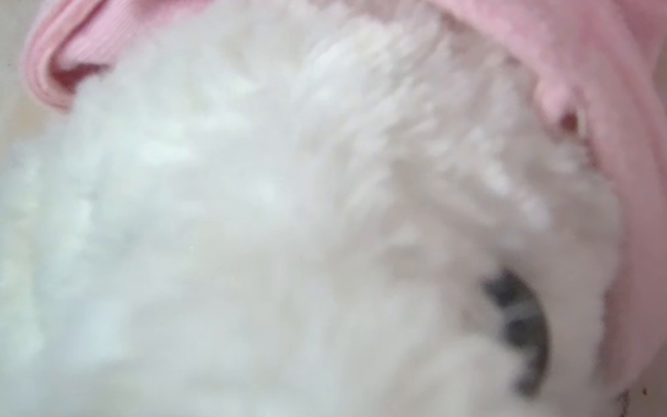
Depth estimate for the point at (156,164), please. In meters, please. I'd say 0.063m.
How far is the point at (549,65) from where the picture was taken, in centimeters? The depth is 6.5cm.
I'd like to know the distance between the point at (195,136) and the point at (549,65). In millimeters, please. Somewhere around 42mm.
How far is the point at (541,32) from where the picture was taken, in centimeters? Roughly 6.5cm.
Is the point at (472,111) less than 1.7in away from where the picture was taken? nope
